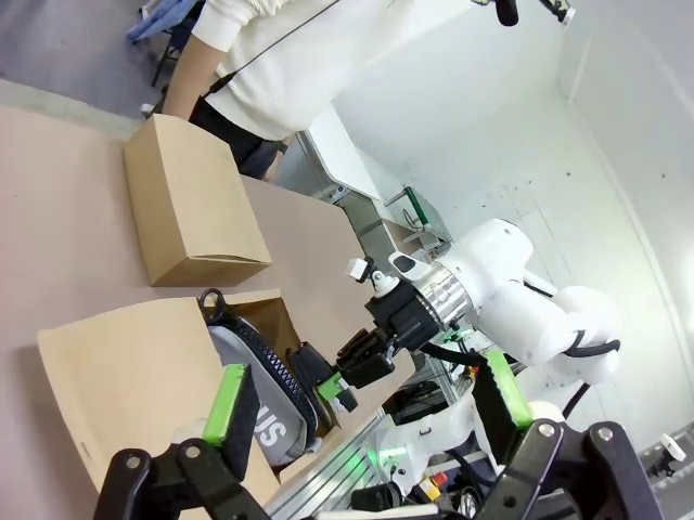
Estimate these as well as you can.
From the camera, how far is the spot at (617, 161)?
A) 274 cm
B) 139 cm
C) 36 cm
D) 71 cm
A
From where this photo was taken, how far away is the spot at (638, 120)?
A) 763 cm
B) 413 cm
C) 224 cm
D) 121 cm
C
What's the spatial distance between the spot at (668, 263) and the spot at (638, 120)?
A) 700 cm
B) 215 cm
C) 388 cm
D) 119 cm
D
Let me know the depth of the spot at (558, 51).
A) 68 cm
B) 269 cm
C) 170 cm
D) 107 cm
B
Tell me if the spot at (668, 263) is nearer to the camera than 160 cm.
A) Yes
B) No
B
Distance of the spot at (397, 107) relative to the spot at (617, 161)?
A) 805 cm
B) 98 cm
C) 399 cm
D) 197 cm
D
